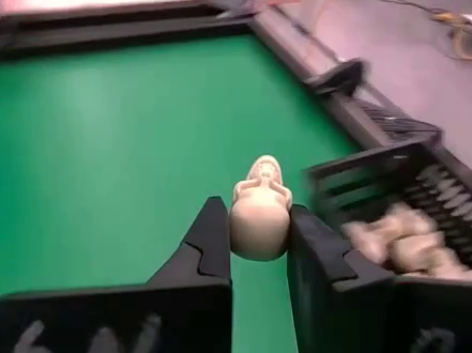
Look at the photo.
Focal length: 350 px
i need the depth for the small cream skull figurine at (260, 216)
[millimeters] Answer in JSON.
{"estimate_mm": 92}
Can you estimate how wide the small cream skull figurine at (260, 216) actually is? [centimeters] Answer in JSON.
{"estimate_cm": 1.6}
